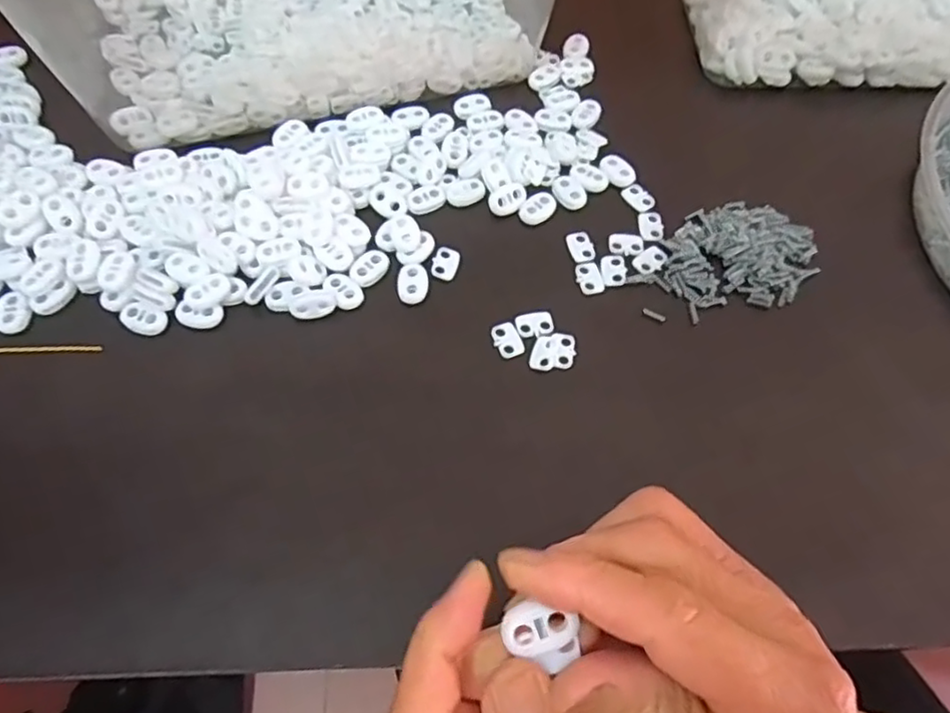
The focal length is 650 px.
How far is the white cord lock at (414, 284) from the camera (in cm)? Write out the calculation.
Edge pixels: (413, 263), (413, 305)
True span ~ 2.1 cm
Span in pixels = 305 - 263 = 42 px
Depth = focal length * true span / span in pixels = 650 * 2.1 / 42 = 32.5 cm
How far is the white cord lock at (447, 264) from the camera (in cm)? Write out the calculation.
Edge pixels: (451, 248), (438, 279)
True span ~ 1.8 cm
Span in pixels = sqrt((451 - 438)**2 + (279 - 248)**2) = 34 px
Depth = focal length * true span / span in pixels = 650 * 1.8 / 34 = 34.4 cm
